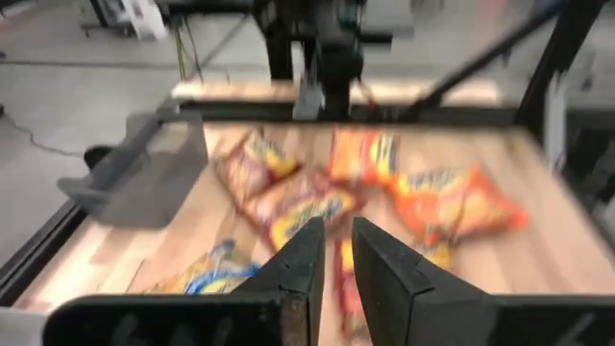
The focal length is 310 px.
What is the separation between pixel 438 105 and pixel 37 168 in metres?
2.368

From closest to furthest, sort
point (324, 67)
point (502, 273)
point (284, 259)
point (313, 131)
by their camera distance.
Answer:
point (284, 259), point (502, 273), point (324, 67), point (313, 131)

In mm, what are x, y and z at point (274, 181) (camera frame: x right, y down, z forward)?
(-54, 8, 468)

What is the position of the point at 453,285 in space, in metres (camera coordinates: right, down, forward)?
(0.028, 0.022, 0.061)

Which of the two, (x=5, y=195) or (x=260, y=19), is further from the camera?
(x=5, y=195)

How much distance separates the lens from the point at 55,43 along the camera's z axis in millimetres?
3570

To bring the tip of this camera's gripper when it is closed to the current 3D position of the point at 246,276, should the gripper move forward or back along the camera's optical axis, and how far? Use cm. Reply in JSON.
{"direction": "forward", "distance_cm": 23.9}

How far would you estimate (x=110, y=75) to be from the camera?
2908 millimetres

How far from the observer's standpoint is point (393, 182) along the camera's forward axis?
18.23 inches

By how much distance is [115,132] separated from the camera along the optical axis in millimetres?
2215

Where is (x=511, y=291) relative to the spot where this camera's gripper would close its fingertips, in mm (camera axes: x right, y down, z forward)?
(220, 113, 242)

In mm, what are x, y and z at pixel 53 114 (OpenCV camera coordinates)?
(-2020, -480, 2420)

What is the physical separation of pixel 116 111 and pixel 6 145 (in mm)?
717

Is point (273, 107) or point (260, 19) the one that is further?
point (273, 107)

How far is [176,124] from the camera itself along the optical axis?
486 millimetres

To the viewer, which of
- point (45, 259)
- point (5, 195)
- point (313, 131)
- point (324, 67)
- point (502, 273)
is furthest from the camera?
point (5, 195)

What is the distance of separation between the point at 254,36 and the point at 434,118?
342.8 centimetres

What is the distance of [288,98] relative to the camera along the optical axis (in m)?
0.677

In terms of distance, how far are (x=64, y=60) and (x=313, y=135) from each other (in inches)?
150.73

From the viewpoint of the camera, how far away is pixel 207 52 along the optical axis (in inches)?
127.87

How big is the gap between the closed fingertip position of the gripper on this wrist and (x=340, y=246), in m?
0.282

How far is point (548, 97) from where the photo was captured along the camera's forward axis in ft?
1.736

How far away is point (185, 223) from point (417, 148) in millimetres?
404

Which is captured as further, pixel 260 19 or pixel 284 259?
pixel 260 19

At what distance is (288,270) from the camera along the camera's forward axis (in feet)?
0.221

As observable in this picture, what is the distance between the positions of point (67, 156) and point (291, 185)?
7.273ft

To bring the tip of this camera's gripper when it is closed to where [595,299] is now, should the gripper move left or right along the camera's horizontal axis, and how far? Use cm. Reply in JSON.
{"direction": "right", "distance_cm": 2.3}
